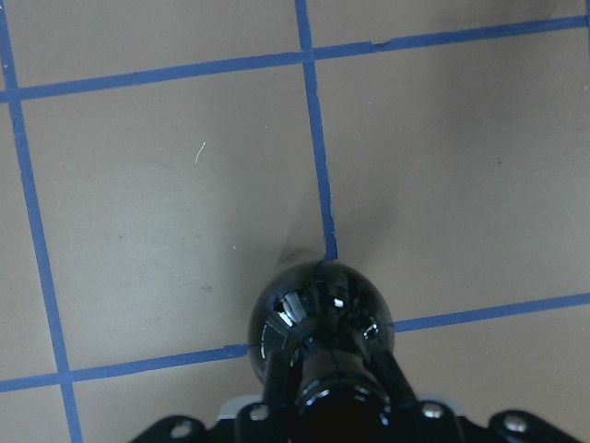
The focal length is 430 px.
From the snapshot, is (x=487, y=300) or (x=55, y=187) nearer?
(x=55, y=187)

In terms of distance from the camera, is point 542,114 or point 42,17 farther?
point 542,114

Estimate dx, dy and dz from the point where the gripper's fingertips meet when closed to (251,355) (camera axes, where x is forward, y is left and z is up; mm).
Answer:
(57, 36, -10)

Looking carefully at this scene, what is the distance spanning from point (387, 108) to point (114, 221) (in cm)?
24.8

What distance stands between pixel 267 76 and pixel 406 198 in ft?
0.510

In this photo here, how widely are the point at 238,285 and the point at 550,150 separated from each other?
0.294 meters

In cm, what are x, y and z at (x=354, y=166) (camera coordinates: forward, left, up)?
(36.2, -4.7, 4.6)

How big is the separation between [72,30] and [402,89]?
273 mm

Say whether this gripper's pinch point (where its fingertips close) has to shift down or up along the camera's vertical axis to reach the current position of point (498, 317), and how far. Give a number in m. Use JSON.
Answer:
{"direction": "down", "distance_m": 0.027}

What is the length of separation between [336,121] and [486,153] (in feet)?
0.435

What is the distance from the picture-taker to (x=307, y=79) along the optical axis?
0.354 metres

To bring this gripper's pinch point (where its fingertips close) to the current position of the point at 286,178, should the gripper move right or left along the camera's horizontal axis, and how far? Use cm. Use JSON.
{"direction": "left", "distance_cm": 2.3}

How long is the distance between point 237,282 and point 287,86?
0.171 meters

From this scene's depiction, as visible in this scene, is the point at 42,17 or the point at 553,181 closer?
the point at 42,17

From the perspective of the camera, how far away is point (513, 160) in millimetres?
368

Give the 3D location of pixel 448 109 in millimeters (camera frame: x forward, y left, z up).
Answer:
(362, -127, 94)

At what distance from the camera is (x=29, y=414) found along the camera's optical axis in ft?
1.204

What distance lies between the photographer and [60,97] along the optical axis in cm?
34.6

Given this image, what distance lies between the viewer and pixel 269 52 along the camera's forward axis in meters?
0.351

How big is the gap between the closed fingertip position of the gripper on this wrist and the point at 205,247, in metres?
0.224

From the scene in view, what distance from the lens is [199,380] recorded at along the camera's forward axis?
1.219 feet

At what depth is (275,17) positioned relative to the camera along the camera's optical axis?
0.349 meters

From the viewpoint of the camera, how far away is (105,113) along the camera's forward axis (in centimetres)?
34.9

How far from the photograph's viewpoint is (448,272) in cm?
37.3

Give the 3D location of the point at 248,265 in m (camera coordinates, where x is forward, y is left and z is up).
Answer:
(0.365, 0.043, -0.038)
